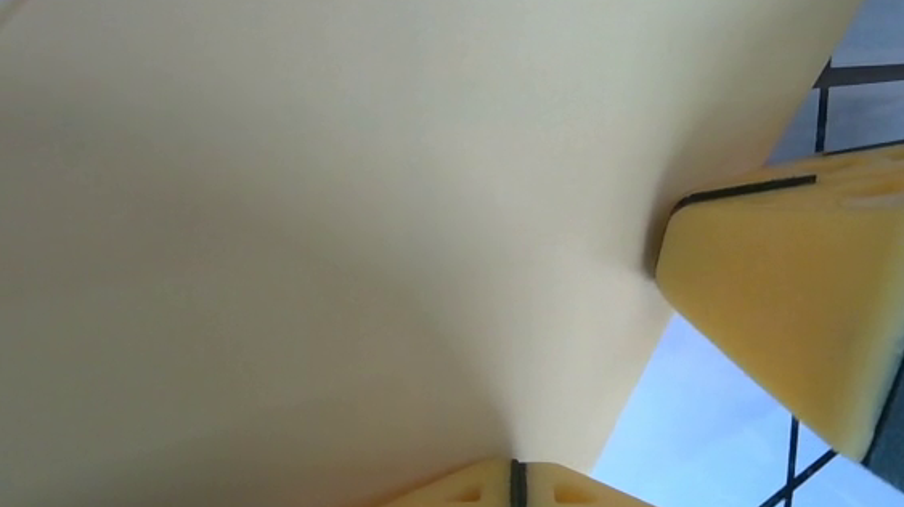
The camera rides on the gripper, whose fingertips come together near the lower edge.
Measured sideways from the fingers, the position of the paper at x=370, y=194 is 17 millimeters left.
